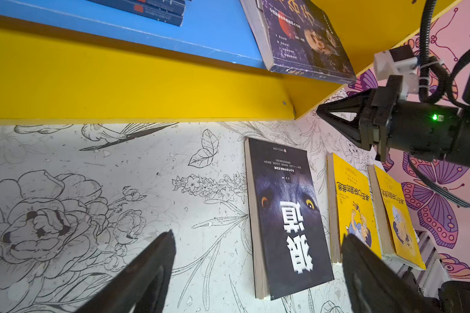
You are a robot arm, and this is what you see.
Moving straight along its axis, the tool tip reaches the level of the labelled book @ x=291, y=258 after 11.8 cm.
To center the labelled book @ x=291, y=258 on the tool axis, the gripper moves 5.1 cm right and 19.3 cm down.
